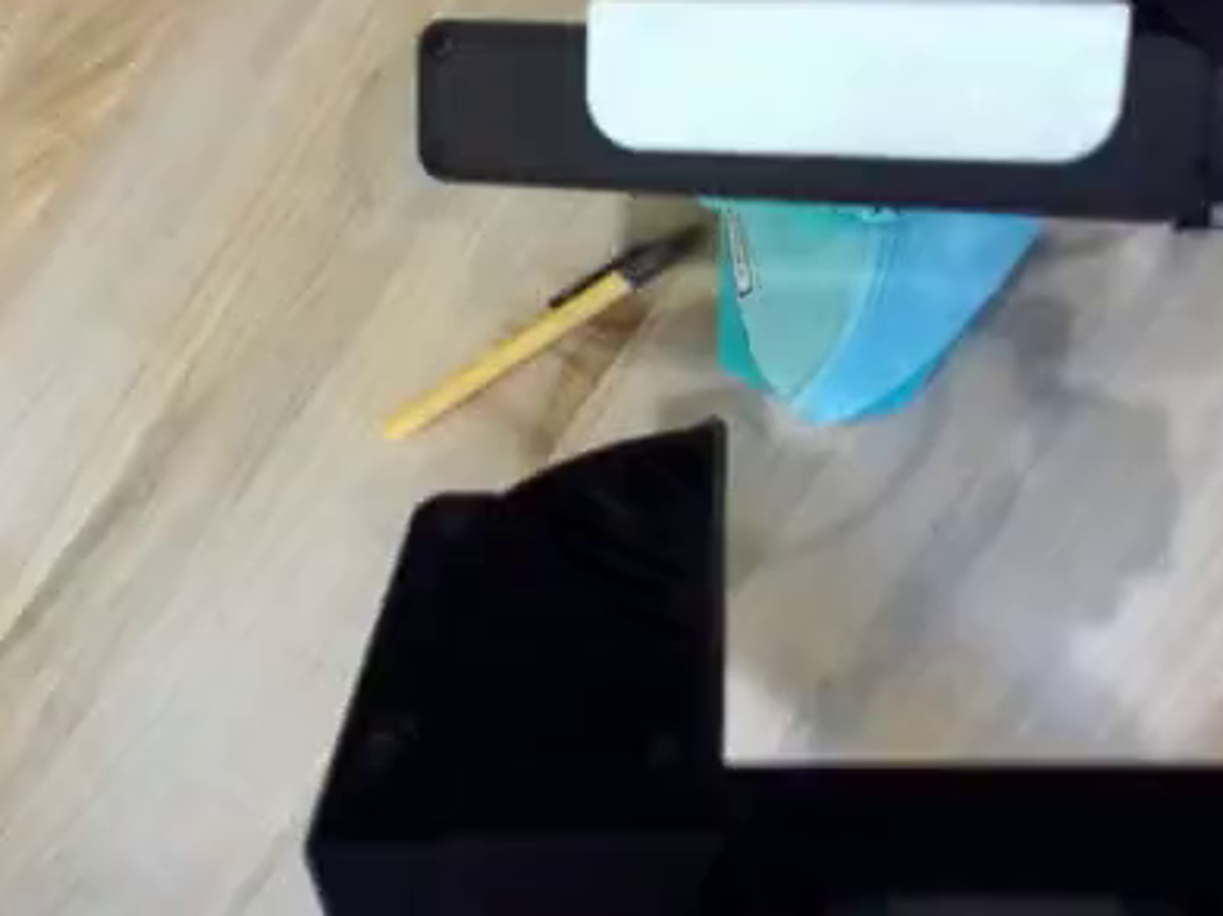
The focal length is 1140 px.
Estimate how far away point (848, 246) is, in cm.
35.6
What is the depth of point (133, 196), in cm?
46.4
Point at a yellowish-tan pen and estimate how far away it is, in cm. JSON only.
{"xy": [650, 258], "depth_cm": 44.0}
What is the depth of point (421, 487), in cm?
45.0
